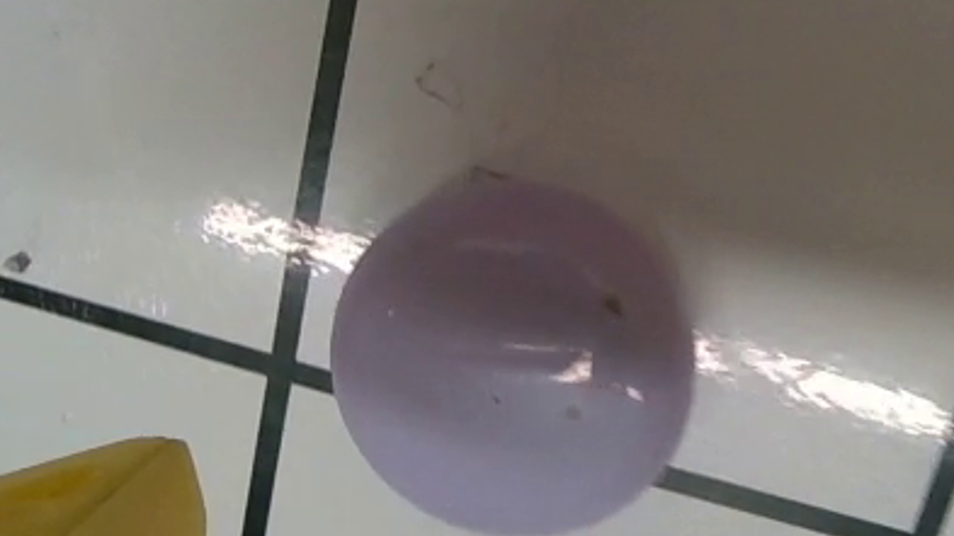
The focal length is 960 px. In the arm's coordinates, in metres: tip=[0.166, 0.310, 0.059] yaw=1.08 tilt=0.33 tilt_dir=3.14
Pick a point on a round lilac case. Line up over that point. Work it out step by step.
Round lilac case: at (510, 335)
Going straight down, the gripper lands at: (623, 342)
Offset right in the picture ~ -0.015 m
Offset up in the picture ~ 0.001 m
Picture right, in the arm's axes = (cos(yaw), sin(yaw)) = (cos(1.08), sin(1.08)) = (0.471, 0.882)
Picture up, in the arm's axes = (-sin(yaw), cos(yaw)) = (-0.882, 0.471)
Move = offset right * picture right + offset up * picture up = -0.015 * (0.471, 0.882) + 0.001 * (-0.882, 0.471) = (-0.008, -0.013) m
Goal = tip + move = (0.166, 0.310) + (-0.008, -0.013) = (0.158, 0.297) m
Distance to move = sqrt((-0.008)**2 + (-0.013)**2) = 0.015 m
Lined up before the move (within 0.02 m)? 0.015 < 0.02, so yes
